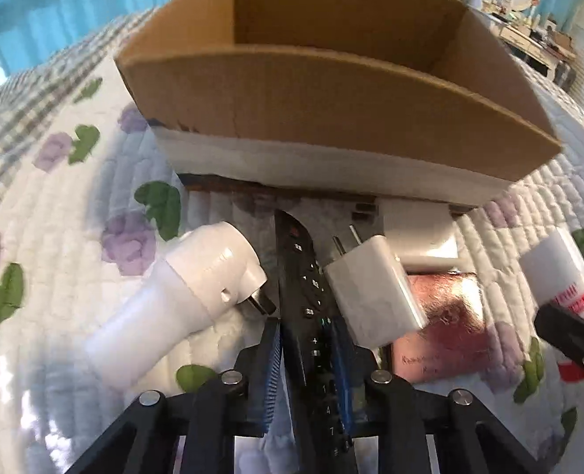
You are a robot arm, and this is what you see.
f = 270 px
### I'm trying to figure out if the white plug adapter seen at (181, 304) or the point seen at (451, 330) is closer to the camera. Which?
the white plug adapter

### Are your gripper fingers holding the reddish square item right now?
No, the reddish square item is lying on the cloth outside your fingers.

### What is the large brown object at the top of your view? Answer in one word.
Box

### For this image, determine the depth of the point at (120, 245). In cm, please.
14.5 cm

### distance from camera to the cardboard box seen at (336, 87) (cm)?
8.5 cm

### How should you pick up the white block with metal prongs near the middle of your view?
Grip it by the sides of its white body so the prongs don't get bent.

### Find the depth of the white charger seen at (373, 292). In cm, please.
12.8 cm

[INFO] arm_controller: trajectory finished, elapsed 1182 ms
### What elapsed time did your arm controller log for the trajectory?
1182 ms

